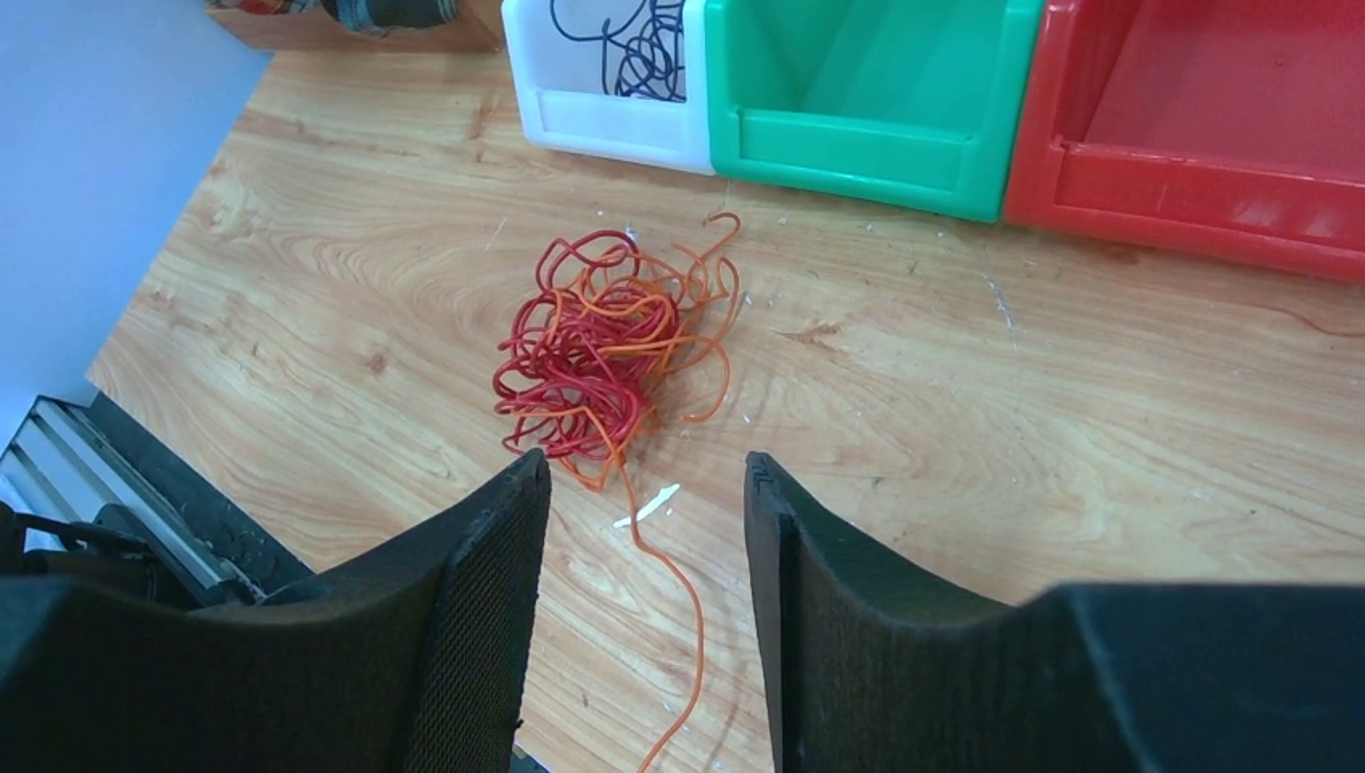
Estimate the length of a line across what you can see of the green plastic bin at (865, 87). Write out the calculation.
True span ~ 11.8 cm
Edge pixels: (709, 110), (1018, 110)
Span in pixels = 1018 - 709 = 309 px
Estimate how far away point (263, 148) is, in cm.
57.0
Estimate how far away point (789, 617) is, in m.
0.093
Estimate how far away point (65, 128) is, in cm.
55.8
